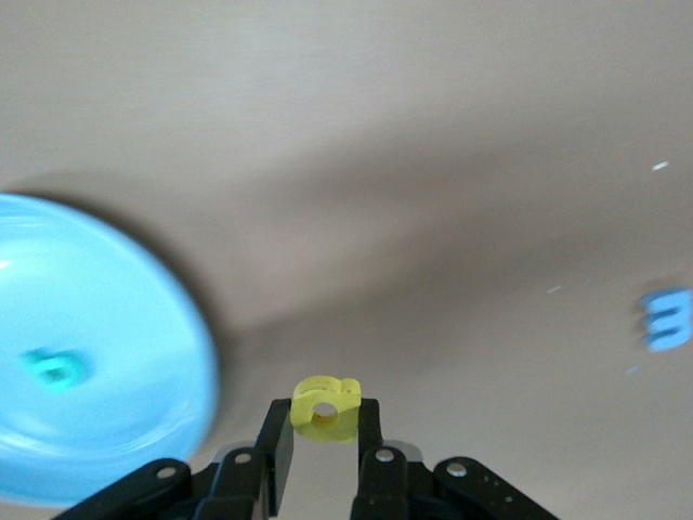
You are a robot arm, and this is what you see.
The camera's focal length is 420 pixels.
1. Along the viewing direction, how far away is pixel (304, 404)?
14.7 centimeters
2. what is distance of pixel (205, 436) to the camera
27.6 centimeters
3. What distance separates pixel (368, 312) from the camera?
24.8 centimeters
